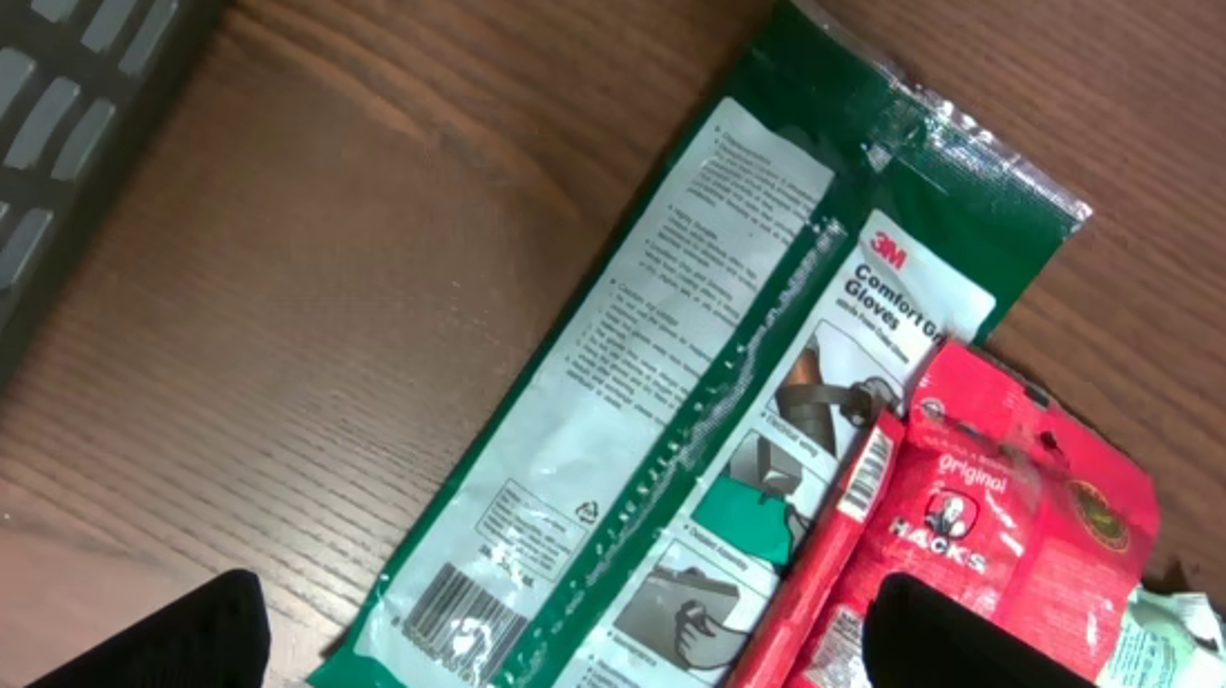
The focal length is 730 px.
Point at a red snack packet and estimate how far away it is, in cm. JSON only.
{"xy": [1014, 514], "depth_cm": 24.7}
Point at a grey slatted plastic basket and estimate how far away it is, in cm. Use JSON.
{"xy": [16, 52], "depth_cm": 16.0}
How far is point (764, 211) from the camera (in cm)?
26.2
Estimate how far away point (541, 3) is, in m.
0.268
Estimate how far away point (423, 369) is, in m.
0.271
